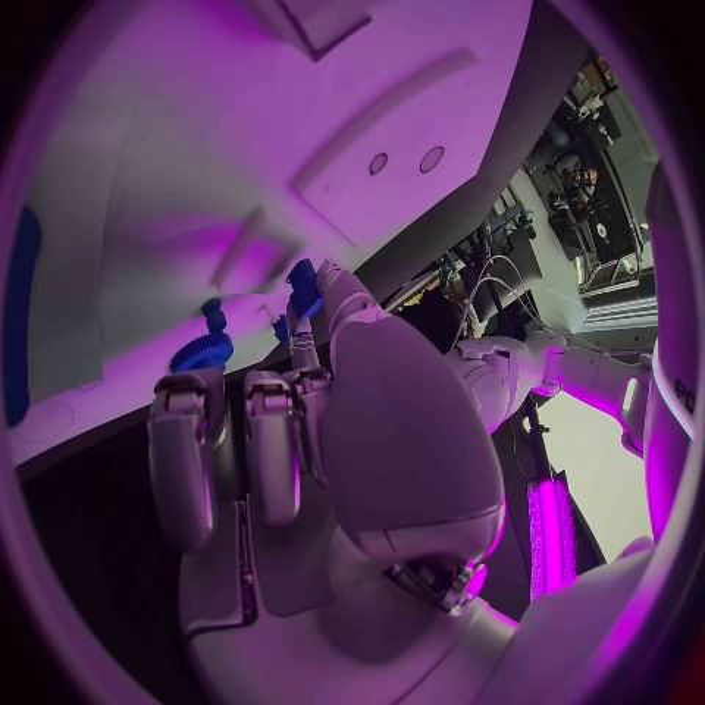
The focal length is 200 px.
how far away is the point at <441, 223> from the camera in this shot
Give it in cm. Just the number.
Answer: 27.4
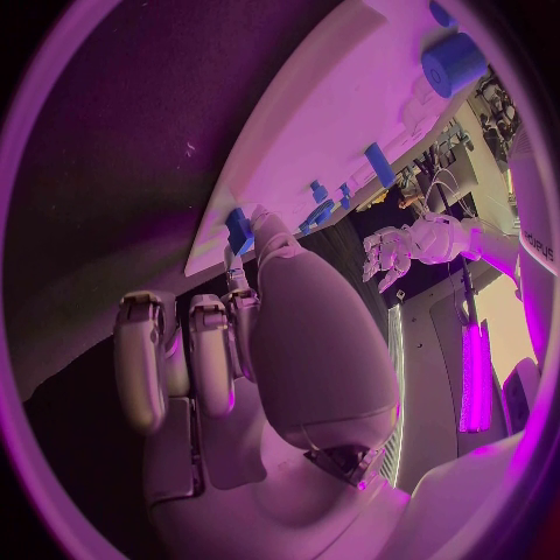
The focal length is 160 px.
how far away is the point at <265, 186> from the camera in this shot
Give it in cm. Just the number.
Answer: 8.8
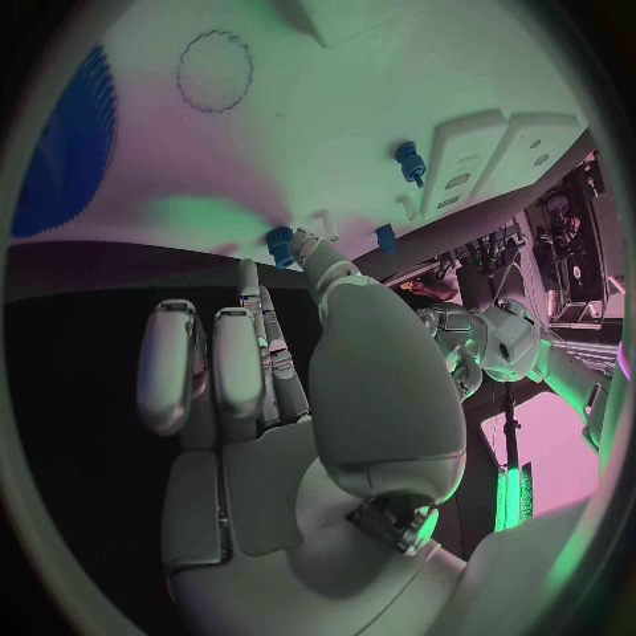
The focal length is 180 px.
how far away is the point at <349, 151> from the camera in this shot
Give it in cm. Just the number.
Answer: 7.7
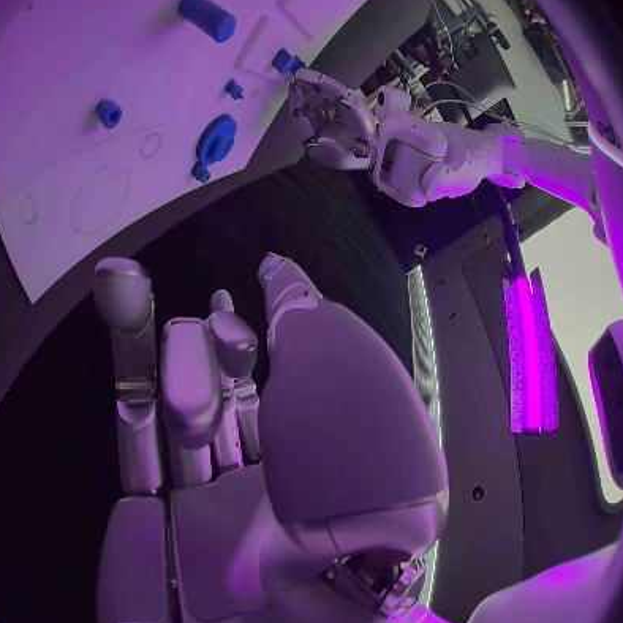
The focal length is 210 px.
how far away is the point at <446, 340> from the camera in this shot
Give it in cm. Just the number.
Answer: 168.1
